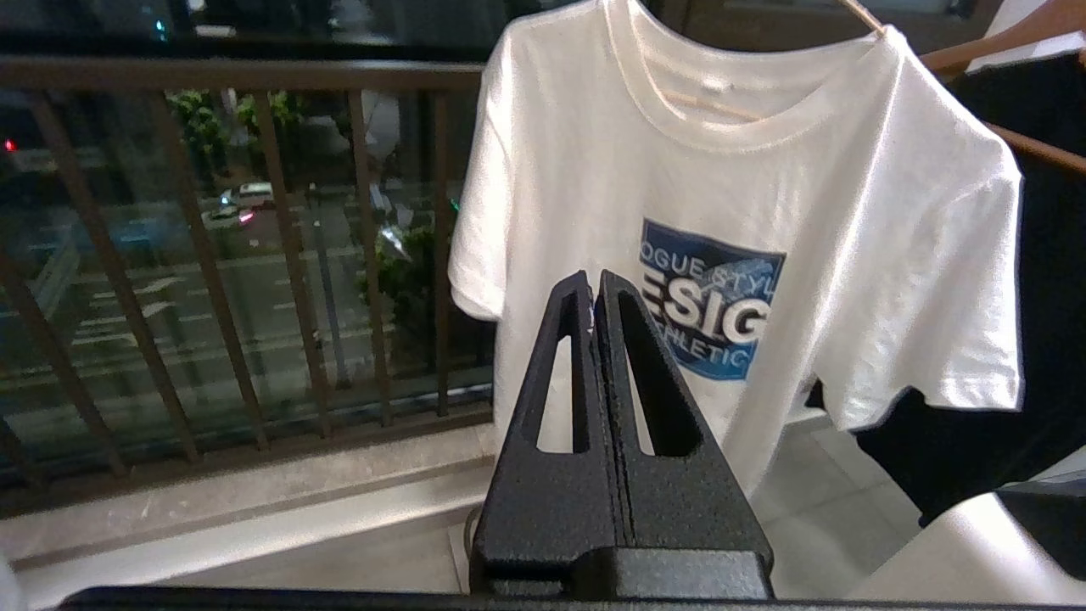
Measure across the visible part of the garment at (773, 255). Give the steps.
Real size ~ 46.5 cm
Endpoints: (457, 221), (1013, 282)
Size in pixels = sqrt((1013 - 457)**2 + (282 - 221)**2) = 559 px
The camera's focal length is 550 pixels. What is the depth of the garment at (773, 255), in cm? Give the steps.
Distance = focal length * real size / size in pixels = 550 * 46.5 / 559 = 45.8 cm
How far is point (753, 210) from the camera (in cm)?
45.5
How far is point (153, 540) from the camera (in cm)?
109.8
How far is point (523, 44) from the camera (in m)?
0.499
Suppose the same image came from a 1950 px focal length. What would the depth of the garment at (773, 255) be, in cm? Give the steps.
Distance = focal length * real size / size in pixels = 1950 * 46.5 / 559 = 162.2 cm
